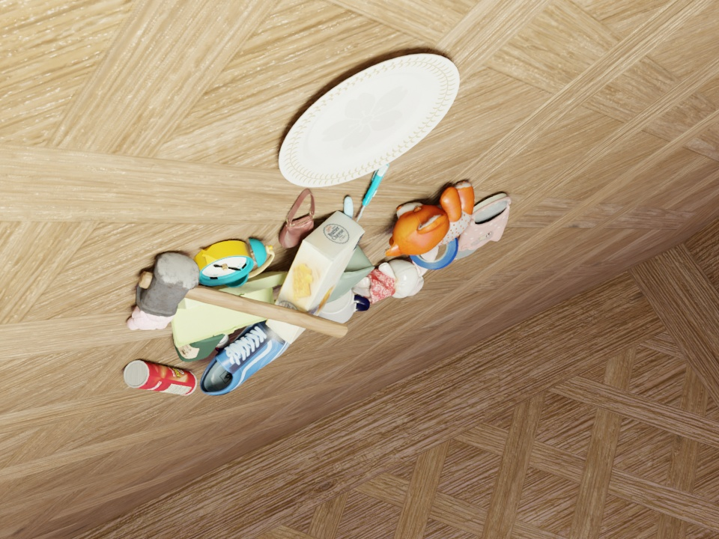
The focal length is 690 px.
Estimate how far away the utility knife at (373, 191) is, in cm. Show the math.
Edge pixels: (384, 164), (356, 221)
Actual span across the line of sight ≈ 9.6 cm
Apparent span = √((384 - 356)² + (221 - 164)²) = 64 px
Depth = focal length · actual span / apparent span = 690 · 9.6 / 64 = 103.5 cm
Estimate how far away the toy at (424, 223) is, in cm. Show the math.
Edge pixels: (389, 239), (474, 204)
Actual span across the line of sight ≈ 15.8 cm
Apparent span = √((474 - 389)² + (239 - 204)²) = 92 px
Depth = focal length · actual span / apparent span = 690 · 15.8 / 92 = 118.5 cm
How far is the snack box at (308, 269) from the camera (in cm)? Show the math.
Edge pixels: (348, 215), (278, 335)
Actual span across the line of sight ≈ 22.0 cm
Apparent span = √((348 - 278)² + (335 - 215)²) = 139 px
Depth = focal length · actual span / apparent span = 690 · 22.0 / 139 = 109.2 cm
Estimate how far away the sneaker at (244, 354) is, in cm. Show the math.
Edge pixels: (200, 388), (275, 333)
Actual span across the line of sight ≈ 17.5 cm
Apparent span = √((275 - 200)² + (388 - 333)²) = 93 px
Depth = focal length · actual span / apparent span = 690 · 17.5 / 93 = 129.8 cm
